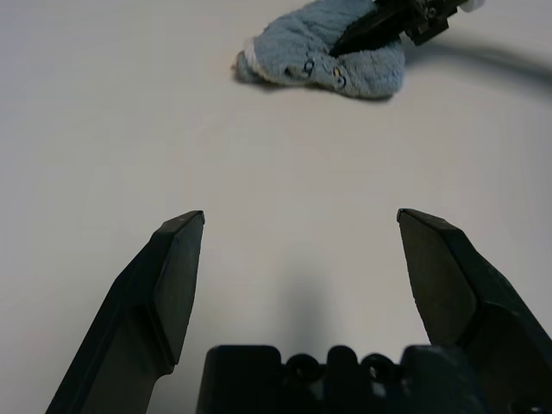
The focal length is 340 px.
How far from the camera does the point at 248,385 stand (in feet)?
0.188

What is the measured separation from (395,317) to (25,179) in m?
0.225

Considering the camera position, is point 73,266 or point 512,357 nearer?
point 512,357

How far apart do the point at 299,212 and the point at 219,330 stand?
0.283 feet

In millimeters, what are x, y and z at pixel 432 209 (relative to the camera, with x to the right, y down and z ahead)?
(107, 0, 233)

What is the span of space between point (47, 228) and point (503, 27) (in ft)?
1.723

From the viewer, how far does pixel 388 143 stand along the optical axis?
268mm

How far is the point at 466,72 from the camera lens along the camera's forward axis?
353 mm

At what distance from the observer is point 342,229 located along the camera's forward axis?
0.212m

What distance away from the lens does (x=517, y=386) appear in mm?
66

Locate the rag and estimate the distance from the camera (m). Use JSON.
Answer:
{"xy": [329, 64], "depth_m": 0.296}

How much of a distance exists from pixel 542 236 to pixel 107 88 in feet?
1.089

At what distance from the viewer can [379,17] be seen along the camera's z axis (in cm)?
29.1

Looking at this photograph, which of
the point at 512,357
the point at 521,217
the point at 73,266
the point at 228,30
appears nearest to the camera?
the point at 512,357

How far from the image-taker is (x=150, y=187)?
20.9 centimetres

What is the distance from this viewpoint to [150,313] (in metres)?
0.075

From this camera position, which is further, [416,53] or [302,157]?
[416,53]

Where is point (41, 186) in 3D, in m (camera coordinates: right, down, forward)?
(-0.137, -0.013, 0.197)
